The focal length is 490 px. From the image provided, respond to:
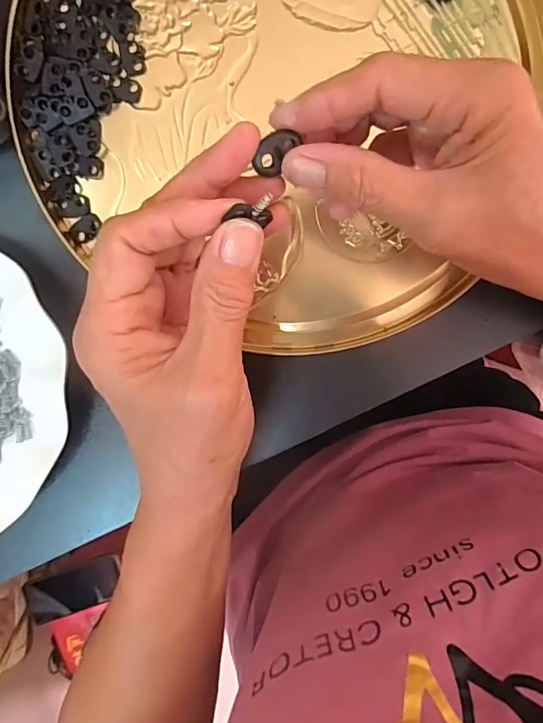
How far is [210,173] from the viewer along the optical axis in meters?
0.182

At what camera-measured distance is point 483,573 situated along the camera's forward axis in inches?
9.40

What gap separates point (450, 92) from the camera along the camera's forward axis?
15.0cm

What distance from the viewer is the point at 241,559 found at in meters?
0.412

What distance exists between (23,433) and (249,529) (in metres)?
0.202

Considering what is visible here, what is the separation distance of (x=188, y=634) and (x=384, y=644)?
0.102m

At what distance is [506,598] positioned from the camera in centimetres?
22.4

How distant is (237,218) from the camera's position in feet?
0.566

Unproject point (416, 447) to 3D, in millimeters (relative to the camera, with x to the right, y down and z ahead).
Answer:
(112, 64, 374)

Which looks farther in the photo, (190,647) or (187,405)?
(190,647)

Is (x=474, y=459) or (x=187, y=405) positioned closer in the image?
(x=187, y=405)

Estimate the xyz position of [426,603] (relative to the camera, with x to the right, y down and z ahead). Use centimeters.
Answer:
(7.5, 11.3, 24.0)

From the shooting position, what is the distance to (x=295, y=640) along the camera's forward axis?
9.82 inches

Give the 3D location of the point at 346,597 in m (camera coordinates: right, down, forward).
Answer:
(0.040, 0.119, 0.263)

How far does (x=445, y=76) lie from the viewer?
0.488 feet

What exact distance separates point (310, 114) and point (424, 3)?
15.7 centimetres

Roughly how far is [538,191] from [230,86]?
0.607ft

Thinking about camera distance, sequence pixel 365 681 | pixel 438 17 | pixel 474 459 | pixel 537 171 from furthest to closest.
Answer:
pixel 474 459 → pixel 438 17 → pixel 365 681 → pixel 537 171

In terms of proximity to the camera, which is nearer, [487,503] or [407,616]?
[407,616]

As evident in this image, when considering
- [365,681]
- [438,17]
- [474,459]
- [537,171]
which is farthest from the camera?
[474,459]

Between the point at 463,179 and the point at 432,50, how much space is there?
154mm

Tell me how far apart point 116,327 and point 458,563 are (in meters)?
0.200

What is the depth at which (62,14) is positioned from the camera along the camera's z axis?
0.263 meters
